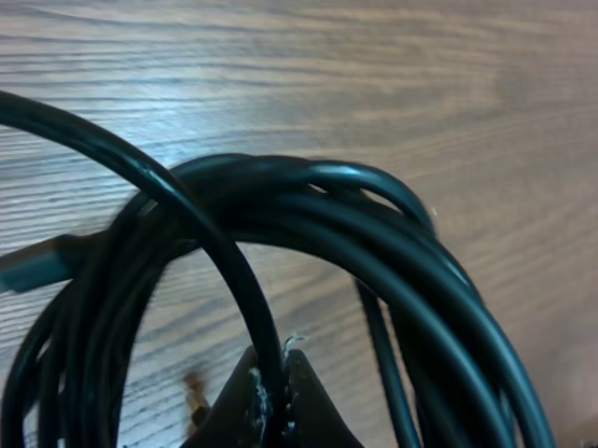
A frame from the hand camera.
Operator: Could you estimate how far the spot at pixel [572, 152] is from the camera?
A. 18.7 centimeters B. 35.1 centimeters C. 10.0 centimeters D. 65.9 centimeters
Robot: B.
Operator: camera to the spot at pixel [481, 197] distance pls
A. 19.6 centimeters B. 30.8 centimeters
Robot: B.
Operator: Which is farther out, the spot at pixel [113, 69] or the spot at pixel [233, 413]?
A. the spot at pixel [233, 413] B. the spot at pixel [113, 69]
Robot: B.
